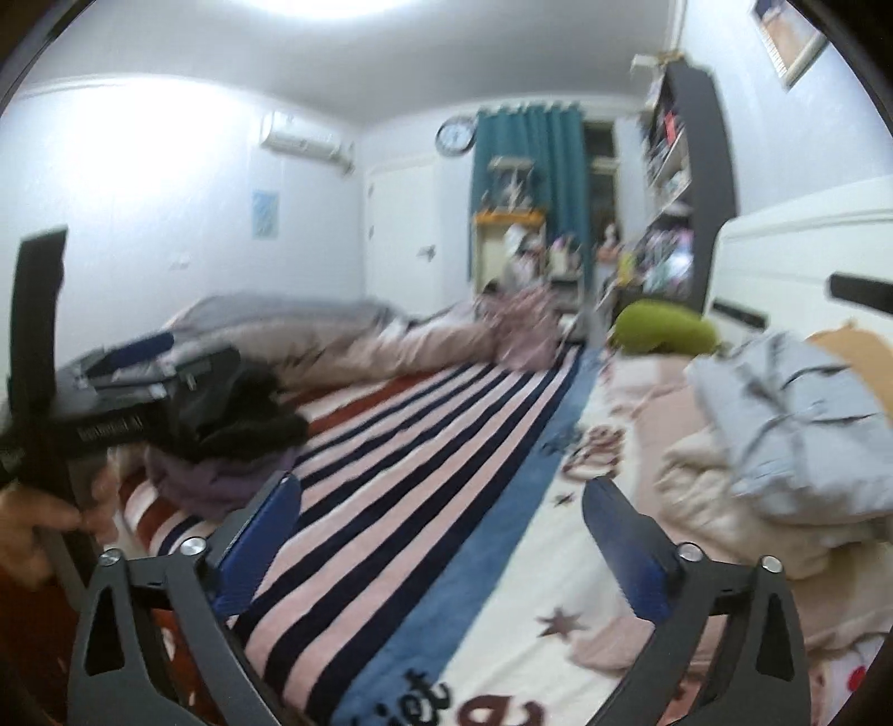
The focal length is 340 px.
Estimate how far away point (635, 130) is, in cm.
212.5
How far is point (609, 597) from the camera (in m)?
0.298
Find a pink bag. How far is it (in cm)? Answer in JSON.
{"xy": [525, 319], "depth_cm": 108.7}
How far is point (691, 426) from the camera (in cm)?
50.7
